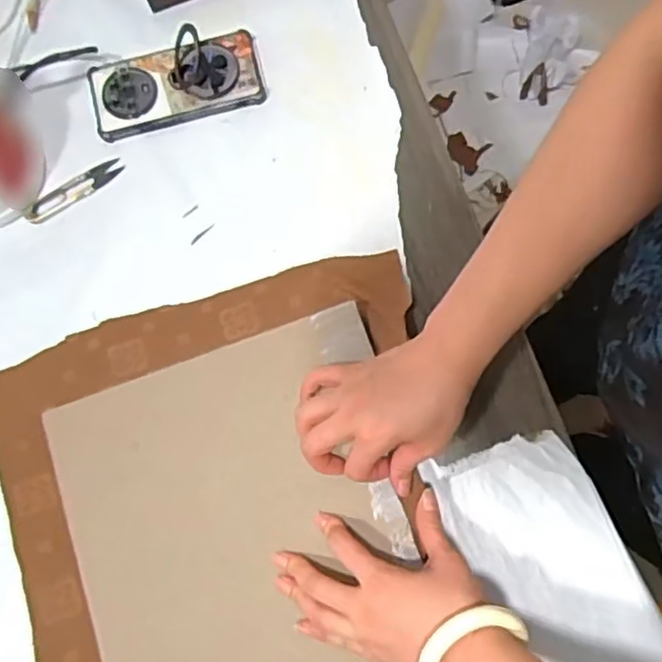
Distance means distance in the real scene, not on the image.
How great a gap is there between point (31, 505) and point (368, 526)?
30.5 cm

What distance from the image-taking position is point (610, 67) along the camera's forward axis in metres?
0.335

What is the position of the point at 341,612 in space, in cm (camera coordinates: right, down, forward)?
(0.8, 20.8, 47.5)

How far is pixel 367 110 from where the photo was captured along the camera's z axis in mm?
657

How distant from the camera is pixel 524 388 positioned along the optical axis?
1.887 ft

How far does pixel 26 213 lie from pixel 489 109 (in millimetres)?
1241

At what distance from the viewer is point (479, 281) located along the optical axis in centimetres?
44.2

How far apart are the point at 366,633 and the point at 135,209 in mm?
437

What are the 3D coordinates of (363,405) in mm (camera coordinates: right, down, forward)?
(24, 55, 475)

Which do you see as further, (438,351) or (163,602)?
(163,602)

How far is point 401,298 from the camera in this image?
61.3 centimetres

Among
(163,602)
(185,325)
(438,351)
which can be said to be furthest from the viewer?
(185,325)

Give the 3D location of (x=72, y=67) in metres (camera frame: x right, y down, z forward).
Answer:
(-0.270, -0.275, 0.670)

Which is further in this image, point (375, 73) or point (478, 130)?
point (478, 130)

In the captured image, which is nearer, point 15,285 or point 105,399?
point 105,399

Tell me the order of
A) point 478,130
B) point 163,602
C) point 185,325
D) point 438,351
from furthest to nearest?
point 478,130
point 185,325
point 163,602
point 438,351

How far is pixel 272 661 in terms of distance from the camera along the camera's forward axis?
0.509 meters

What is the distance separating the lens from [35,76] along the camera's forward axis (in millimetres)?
668

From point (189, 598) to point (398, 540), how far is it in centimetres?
17.5

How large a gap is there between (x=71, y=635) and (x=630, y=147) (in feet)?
1.858

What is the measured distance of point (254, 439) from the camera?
554mm

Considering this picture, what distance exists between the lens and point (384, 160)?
643 mm

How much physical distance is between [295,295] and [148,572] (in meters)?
0.273
